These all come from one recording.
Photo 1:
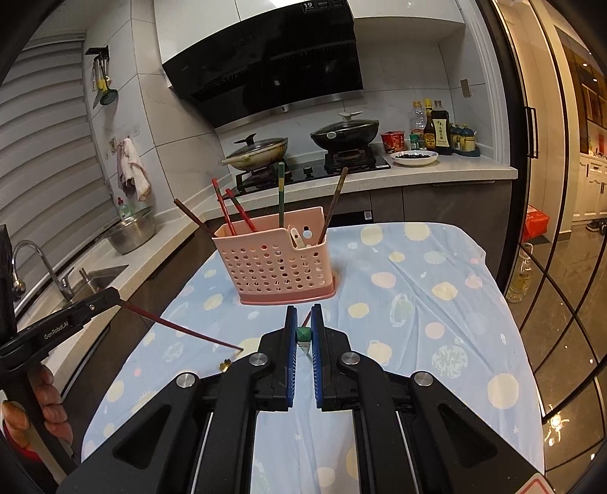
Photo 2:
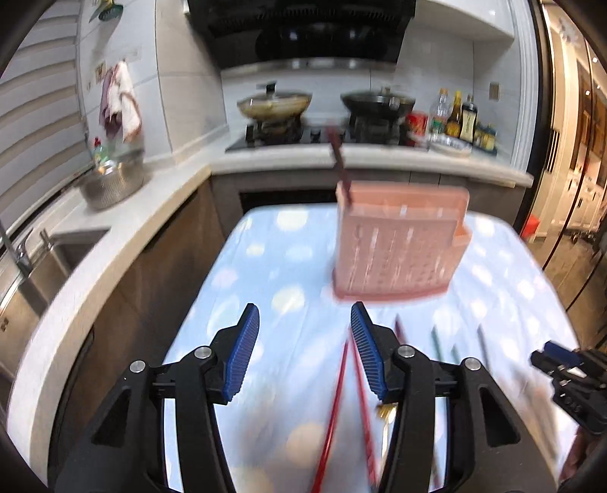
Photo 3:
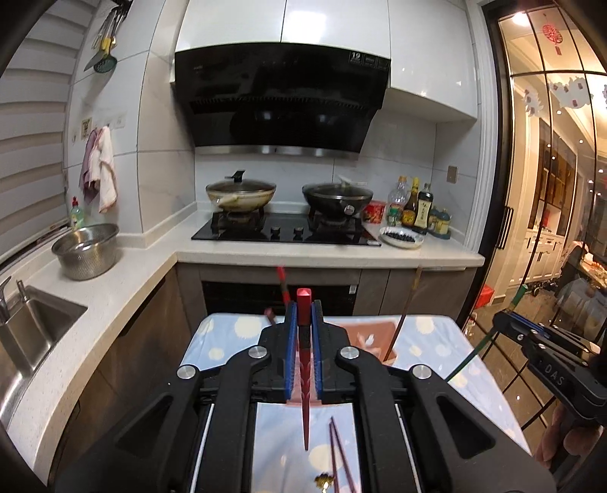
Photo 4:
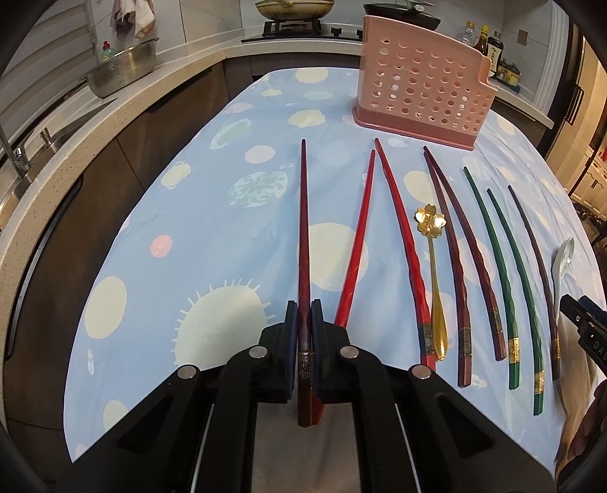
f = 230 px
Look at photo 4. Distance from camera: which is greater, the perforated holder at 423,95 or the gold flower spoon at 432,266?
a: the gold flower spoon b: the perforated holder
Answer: b
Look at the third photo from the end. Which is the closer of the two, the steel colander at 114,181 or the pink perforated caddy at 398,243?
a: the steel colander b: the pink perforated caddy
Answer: b
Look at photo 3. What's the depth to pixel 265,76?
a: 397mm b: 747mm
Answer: b
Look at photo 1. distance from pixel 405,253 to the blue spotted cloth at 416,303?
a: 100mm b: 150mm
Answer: b
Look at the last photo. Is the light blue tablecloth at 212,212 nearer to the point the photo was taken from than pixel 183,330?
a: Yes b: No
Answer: b
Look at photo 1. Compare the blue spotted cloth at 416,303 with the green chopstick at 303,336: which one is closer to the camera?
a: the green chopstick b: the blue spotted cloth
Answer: a
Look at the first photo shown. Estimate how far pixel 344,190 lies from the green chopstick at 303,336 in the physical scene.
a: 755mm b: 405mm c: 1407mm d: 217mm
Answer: a
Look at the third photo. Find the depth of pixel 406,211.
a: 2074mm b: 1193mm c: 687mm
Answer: b
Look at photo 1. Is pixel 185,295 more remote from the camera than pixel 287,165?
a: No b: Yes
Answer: a
